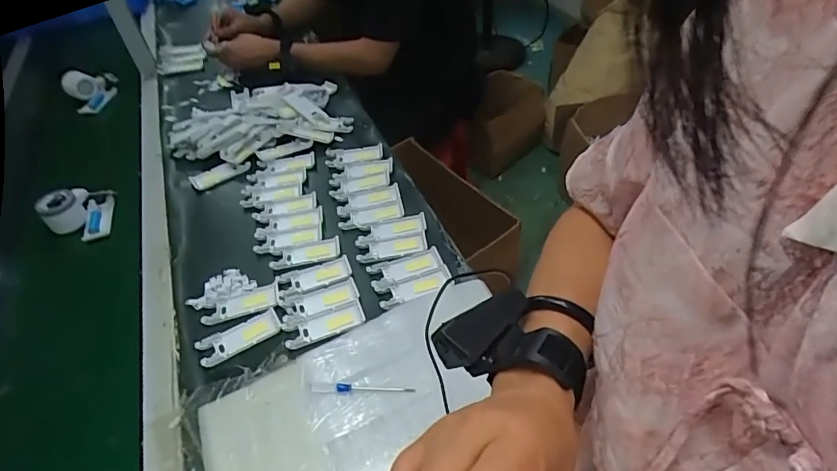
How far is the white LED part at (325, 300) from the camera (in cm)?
69.0
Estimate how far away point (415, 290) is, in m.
0.68
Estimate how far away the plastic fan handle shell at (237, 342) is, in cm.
65.0
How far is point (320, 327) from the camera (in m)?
0.66
